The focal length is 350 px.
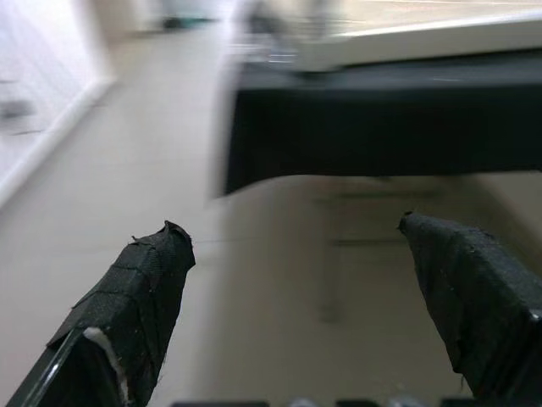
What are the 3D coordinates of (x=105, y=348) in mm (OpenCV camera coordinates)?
(-30, 26, 61)

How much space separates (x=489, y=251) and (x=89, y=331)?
80 millimetres

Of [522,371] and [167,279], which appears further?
[167,279]

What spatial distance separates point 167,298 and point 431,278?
0.220ft

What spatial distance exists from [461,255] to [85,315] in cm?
7.8

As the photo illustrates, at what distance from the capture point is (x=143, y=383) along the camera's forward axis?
73 millimetres

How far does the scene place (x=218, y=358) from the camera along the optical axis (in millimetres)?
870

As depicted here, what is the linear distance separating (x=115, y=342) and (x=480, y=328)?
72mm

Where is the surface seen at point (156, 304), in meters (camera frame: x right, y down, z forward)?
(-0.026, 0.022, 0.077)

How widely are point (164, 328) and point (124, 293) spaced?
0.064ft

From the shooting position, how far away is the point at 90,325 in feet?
0.20

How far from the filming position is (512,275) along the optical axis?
2.60 inches

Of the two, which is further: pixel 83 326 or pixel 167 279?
pixel 167 279

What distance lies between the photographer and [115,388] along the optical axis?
66 millimetres

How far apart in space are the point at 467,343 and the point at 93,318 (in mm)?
76

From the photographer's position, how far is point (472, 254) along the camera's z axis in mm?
73

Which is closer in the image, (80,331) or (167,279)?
(80,331)

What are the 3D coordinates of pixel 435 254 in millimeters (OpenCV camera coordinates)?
(41, 12, 86)

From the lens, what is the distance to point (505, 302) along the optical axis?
2.52 inches

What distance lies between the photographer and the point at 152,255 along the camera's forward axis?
0.08 meters

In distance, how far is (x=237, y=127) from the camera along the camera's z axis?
0.42 m
